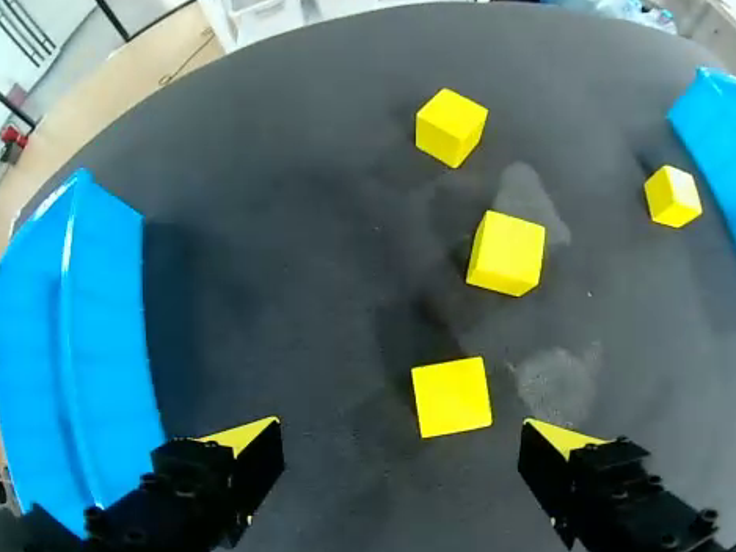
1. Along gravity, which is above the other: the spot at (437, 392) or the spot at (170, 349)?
It's the spot at (437, 392).
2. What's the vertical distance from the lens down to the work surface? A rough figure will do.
The camera is at 166 mm.
